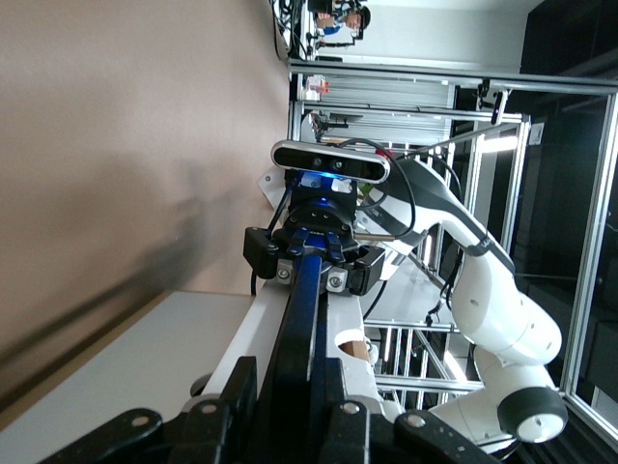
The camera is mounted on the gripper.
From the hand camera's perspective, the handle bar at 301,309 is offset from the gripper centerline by three centimetres up.
